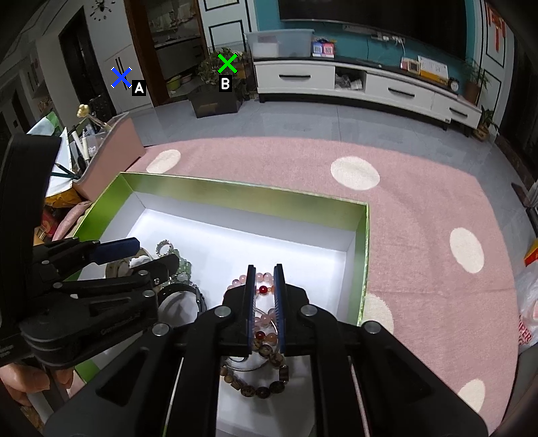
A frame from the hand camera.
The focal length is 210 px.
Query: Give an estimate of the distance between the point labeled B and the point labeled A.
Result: Approximately 162.1 cm
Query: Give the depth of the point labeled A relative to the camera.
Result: Approximately 165.8 cm
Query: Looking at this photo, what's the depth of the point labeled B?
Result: Approximately 134.8 cm
